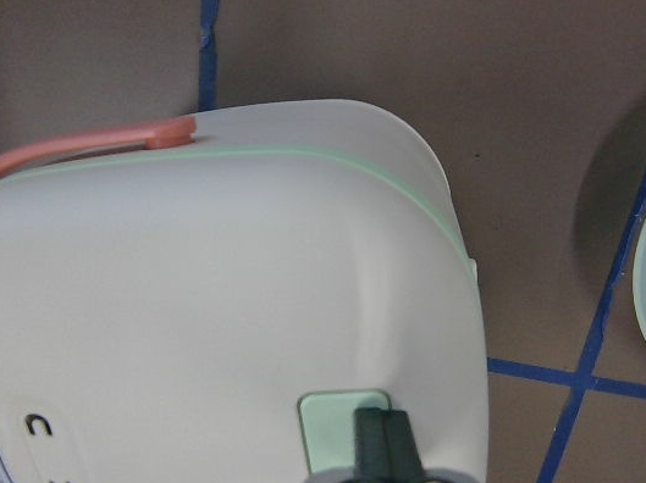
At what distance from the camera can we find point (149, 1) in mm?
302

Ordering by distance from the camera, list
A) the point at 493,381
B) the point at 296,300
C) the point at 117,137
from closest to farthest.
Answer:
the point at 296,300, the point at 117,137, the point at 493,381

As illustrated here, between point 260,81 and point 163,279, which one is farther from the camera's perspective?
point 260,81

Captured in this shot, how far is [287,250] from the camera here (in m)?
0.143

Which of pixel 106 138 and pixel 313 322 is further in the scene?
pixel 106 138

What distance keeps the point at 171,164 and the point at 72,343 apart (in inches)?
2.23

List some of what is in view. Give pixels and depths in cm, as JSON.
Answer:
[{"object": "button", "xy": [330, 428], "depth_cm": 15.5}]

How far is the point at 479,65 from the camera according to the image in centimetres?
28.6

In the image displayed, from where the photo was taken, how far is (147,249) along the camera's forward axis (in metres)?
0.148

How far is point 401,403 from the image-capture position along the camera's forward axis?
5.96 inches

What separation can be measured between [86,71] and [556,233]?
0.281 metres

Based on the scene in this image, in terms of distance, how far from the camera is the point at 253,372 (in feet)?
0.499

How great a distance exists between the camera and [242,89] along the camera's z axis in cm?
31.1

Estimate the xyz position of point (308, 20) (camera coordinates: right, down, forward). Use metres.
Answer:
(-0.008, -0.115, 0.292)

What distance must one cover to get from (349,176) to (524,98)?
0.177m

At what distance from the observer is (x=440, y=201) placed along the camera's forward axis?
0.614ft

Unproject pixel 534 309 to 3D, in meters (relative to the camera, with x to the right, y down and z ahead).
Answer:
(0.126, 0.040, 0.332)

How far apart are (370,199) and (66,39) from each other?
251 millimetres
